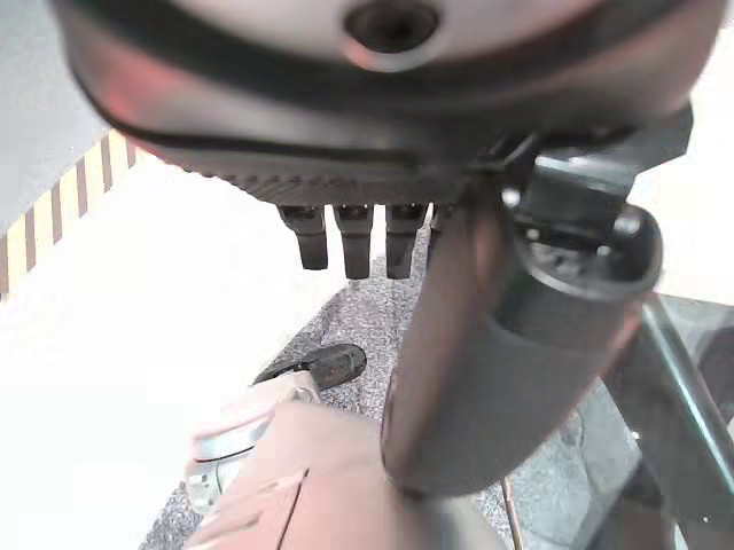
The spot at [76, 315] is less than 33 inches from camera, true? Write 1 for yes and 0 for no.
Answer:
1
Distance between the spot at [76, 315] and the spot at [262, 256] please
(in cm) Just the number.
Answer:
29.9
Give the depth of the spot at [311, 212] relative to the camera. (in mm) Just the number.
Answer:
125
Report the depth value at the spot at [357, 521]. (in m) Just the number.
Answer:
0.121
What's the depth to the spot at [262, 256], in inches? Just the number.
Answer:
24.2
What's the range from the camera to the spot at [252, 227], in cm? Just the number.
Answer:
62.3
